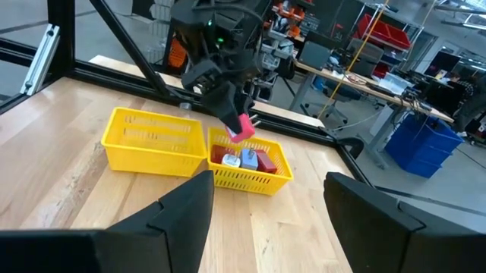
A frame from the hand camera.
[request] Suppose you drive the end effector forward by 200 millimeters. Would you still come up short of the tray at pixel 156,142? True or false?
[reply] true
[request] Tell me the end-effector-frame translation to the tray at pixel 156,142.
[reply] 177 millimeters left, 115 millimeters down, 331 millimeters forward
